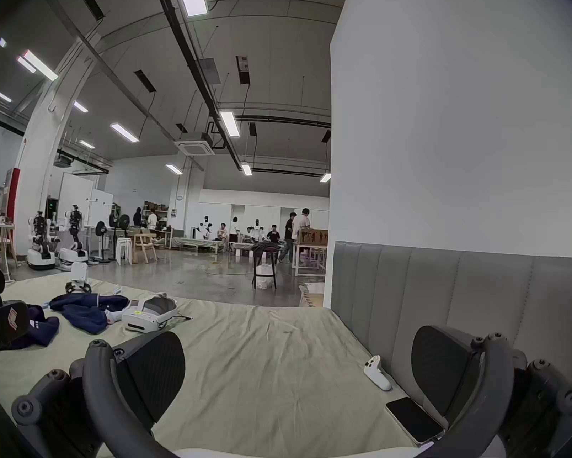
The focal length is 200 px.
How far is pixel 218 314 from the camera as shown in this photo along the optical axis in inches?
33.91

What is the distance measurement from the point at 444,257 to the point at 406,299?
128 mm

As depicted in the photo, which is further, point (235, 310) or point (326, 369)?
point (235, 310)

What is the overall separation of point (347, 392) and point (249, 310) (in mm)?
661

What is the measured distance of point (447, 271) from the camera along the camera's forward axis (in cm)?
27.6

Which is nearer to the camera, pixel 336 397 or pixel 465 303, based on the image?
pixel 465 303

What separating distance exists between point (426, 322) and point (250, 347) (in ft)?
1.805

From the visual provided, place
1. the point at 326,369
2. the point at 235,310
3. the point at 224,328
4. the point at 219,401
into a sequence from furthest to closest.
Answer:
1. the point at 235,310
2. the point at 224,328
3. the point at 326,369
4. the point at 219,401

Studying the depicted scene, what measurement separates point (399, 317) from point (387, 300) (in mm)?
55

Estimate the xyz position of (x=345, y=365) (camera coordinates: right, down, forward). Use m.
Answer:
(0.175, 0.416, 0.507)

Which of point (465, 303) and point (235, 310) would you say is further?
point (235, 310)

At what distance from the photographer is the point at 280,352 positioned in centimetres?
59.0

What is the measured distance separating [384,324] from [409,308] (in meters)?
0.093

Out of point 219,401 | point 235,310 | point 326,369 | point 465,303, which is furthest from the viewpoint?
point 235,310

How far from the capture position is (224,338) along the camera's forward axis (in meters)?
0.651

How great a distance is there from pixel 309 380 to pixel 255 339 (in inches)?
11.16

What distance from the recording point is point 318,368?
503mm

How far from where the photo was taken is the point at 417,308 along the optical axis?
33.0 cm

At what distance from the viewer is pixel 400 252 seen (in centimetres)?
41.2

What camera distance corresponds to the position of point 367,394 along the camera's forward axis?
36.6 cm

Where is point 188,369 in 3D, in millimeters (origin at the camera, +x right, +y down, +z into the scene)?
(-279, 390, 437)

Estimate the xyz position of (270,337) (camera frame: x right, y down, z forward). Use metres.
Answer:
(-0.065, 0.411, 0.700)

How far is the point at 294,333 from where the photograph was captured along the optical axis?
73.4 centimetres
